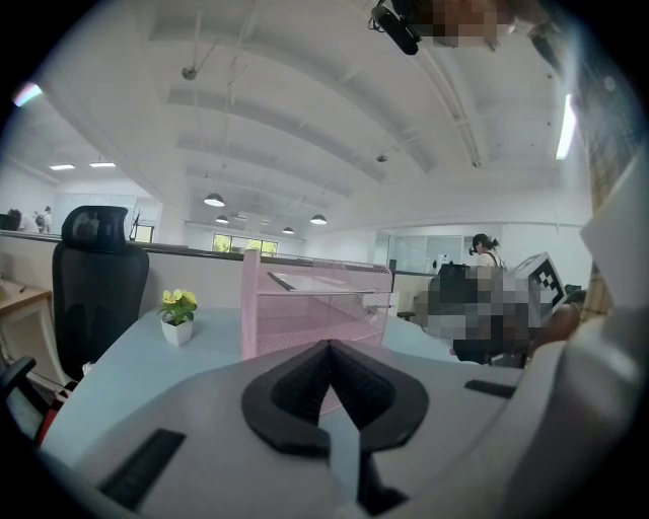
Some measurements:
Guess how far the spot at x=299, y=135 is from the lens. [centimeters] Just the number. 256.7
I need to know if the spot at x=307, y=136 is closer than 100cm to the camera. no
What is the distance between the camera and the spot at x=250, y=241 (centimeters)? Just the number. 566.5
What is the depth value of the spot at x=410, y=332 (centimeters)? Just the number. 66.5
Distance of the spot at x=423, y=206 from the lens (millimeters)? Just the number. 3227
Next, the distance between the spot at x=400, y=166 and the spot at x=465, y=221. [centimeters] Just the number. 198.0
